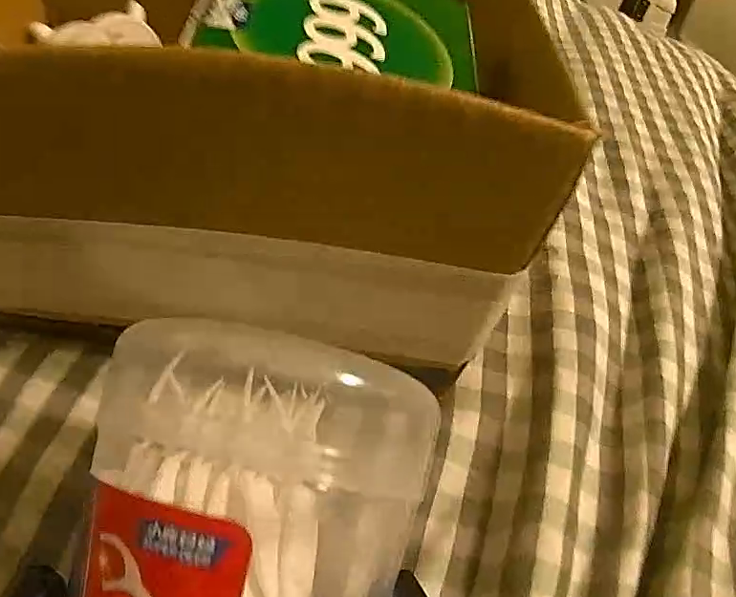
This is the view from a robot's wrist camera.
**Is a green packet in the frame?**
Yes.

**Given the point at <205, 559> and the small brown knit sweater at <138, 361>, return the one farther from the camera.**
Small brown knit sweater not found.

